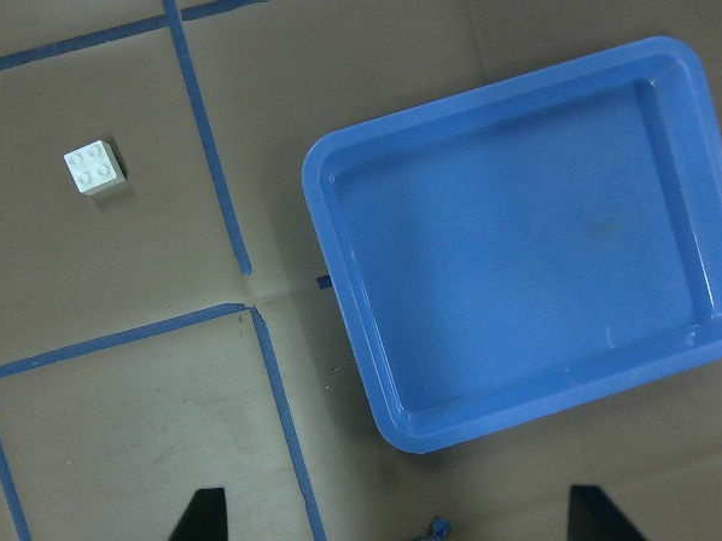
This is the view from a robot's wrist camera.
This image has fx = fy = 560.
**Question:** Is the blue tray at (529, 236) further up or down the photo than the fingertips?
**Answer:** up

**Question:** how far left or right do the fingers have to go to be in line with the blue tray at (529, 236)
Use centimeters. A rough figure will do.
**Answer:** 13 cm to the right

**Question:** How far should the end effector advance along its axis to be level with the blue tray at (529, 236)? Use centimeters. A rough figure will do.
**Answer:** 32 cm

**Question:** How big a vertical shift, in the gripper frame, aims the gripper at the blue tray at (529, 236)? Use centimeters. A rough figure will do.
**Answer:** 7 cm up

